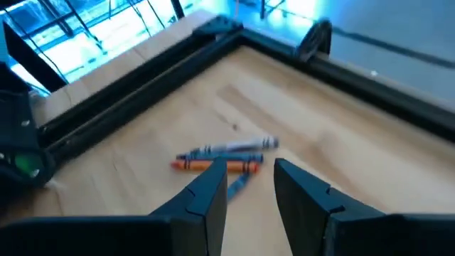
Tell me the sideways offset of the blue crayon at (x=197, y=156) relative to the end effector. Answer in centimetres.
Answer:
It comes to 4.6 centimetres to the left.
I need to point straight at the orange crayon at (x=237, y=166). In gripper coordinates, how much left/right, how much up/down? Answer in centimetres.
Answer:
Move the gripper 0.5 centimetres to the left and 5.7 centimetres down.
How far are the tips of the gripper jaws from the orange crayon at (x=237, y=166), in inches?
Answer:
4.4 inches away.
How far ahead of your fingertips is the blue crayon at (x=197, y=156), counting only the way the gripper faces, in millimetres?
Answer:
117 millimetres or so.
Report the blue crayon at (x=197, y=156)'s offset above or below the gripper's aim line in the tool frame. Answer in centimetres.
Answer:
The gripper's vertical error to the blue crayon at (x=197, y=156), expressed in its own frame, is 5.5 centimetres down.
